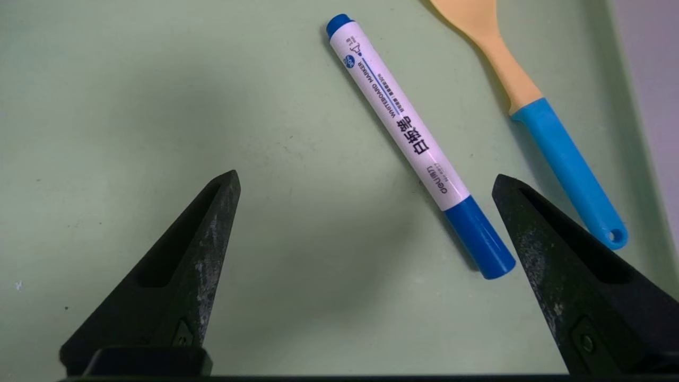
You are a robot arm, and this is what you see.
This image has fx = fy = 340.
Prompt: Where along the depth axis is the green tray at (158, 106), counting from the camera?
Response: Along the camera's viewing axis, the green tray at (158, 106) is 17.3 centimeters out.

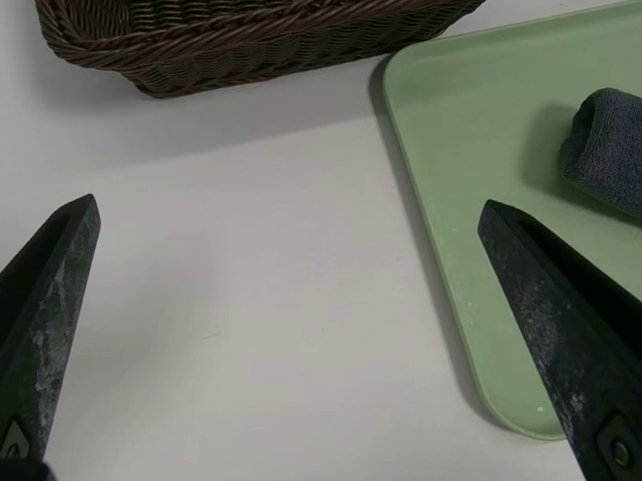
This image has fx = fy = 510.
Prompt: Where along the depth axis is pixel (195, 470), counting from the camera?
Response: Along the camera's viewing axis, pixel (195, 470) is 29.0 centimeters out.

